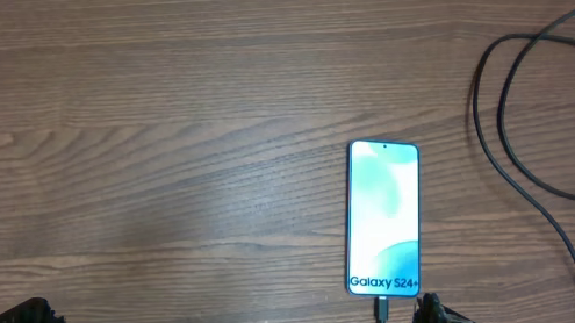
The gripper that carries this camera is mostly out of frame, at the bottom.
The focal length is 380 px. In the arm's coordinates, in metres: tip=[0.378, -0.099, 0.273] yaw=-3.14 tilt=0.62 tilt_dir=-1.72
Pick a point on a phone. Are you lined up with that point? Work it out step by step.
Phone: at (383, 231)
Where the gripper would land if lowered straight down: (207, 264)
Offset right in the picture ≈ 0.178 m
Offset up in the picture ≈ 0.034 m
Picture right, in the arm's axes = (cos(yaw), sin(yaw)) = (cos(-3.14), sin(-3.14)) = (-1.000, -0.002)
Picture up, in the arm's axes = (-sin(yaw), cos(yaw)) = (0.002, -1.000)
Move = offset right × picture right + offset up × picture up = 0.178 × (-1.000, -0.002) + 0.034 × (0.002, -1.000) = (-0.178, -0.034) m
New position = tip + move = (0.378, -0.099) + (-0.178, -0.034) = (0.200, -0.133) m
Distance to move = √((-0.178)² + (-0.034)²) = 0.181 m
Lined up (within 0.02 m)? 0.181 ≥ 0.02, so no
